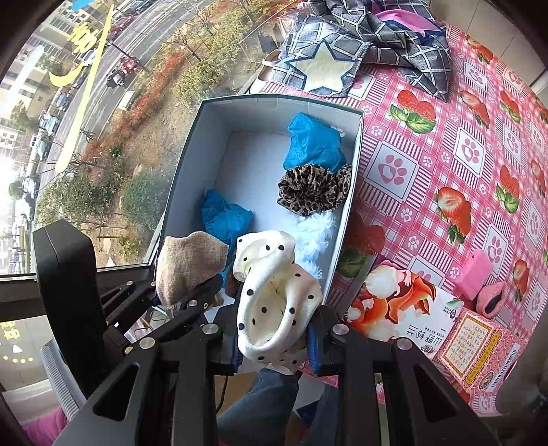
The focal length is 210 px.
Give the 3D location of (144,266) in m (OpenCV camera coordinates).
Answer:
(-0.561, 0.133, 0.766)

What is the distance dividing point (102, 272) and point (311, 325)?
77.5cm

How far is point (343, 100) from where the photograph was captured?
28.0 cm

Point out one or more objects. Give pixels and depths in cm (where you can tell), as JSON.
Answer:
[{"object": "pink strawberry-print tablecloth", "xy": [445, 154], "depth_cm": 24.0}, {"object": "pink box", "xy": [476, 353]}, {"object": "white polka-dot scrunchie", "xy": [277, 292], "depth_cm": 9.6}, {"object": "printed carton", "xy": [411, 315], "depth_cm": 19.4}, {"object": "star", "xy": [323, 68], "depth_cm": 27.0}]

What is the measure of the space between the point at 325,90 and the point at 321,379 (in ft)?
1.465

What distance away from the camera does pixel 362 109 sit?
0.274 metres

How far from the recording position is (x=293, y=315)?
0.086 metres

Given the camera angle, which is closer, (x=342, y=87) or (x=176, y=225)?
(x=176, y=225)

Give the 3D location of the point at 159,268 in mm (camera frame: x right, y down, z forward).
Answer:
(-100, 29, 159)

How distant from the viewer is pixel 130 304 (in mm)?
134

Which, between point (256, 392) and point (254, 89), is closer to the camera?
point (256, 392)

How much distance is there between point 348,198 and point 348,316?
0.421 ft

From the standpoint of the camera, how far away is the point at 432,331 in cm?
18.6

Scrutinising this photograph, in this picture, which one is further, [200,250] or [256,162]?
[256,162]

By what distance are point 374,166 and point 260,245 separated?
249 mm

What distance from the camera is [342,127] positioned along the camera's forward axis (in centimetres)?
22.8

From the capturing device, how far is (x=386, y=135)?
266 millimetres

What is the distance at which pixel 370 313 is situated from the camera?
206 mm
